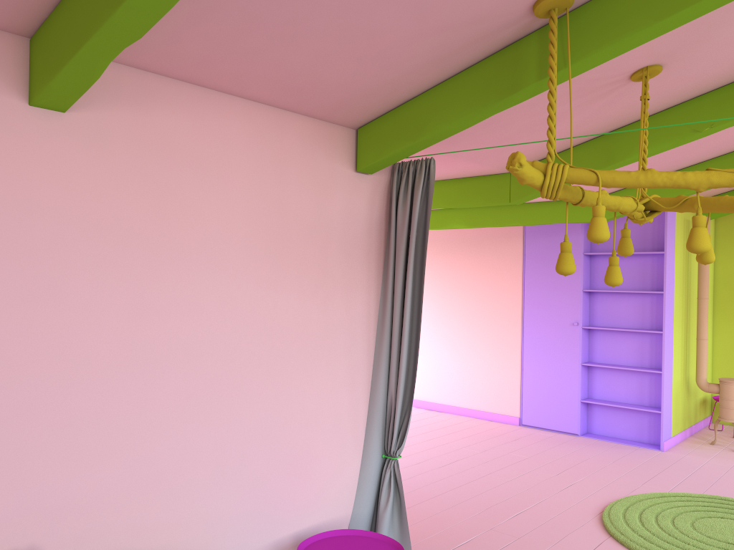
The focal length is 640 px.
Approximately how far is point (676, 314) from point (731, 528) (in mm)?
3302

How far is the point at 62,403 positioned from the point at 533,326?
6773 millimetres

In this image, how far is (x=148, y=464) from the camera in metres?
3.08

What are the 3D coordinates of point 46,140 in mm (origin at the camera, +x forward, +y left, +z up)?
(2704, 1364, 603)

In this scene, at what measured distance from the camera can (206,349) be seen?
332cm

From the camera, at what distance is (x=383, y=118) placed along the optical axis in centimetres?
399

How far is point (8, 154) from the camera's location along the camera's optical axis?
102 inches

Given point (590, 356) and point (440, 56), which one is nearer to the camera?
point (440, 56)

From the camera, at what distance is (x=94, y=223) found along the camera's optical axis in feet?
9.41

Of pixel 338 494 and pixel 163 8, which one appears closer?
pixel 163 8

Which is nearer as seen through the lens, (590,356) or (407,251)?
(407,251)

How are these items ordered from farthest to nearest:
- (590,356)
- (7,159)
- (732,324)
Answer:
1. (732,324)
2. (590,356)
3. (7,159)

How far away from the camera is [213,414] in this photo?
132 inches

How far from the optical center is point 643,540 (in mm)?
4720

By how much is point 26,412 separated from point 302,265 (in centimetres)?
168

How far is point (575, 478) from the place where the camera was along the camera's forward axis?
6.35 metres

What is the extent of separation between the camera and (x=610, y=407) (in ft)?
26.6

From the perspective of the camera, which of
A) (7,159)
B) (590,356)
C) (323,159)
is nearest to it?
(7,159)

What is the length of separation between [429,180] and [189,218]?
1.73 meters

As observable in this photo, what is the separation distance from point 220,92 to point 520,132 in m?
2.37

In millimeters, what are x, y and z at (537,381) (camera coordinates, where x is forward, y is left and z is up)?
(8475, -2279, -1321)

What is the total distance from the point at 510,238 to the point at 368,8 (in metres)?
6.28

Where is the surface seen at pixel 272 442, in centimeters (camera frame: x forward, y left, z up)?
(367, 54, -93)
